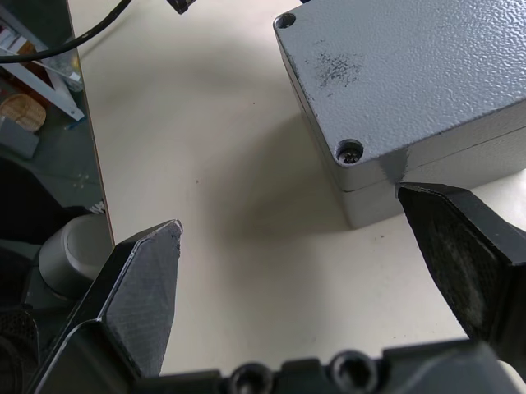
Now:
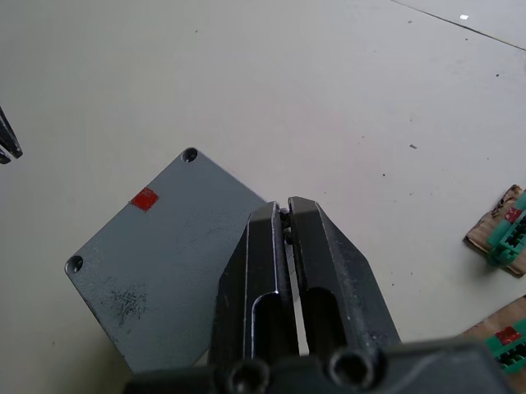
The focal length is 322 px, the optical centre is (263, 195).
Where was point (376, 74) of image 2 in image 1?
out of view
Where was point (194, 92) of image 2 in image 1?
out of view
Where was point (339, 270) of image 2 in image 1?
on the gripper
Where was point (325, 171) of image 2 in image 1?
out of view
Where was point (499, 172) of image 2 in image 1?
out of view
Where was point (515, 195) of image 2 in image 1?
out of view
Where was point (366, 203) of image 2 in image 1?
out of view
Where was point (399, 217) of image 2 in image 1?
out of view
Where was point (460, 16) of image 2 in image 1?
out of view
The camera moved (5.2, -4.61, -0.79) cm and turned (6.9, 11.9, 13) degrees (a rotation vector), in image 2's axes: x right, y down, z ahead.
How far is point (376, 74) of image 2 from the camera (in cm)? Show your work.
Same point in image 1: out of view, so can't triangulate
Estimated depth ~ 21.5 cm
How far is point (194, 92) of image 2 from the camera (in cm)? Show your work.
Same point in image 1: out of view, so can't triangulate
Estimated depth ~ 24.0 cm
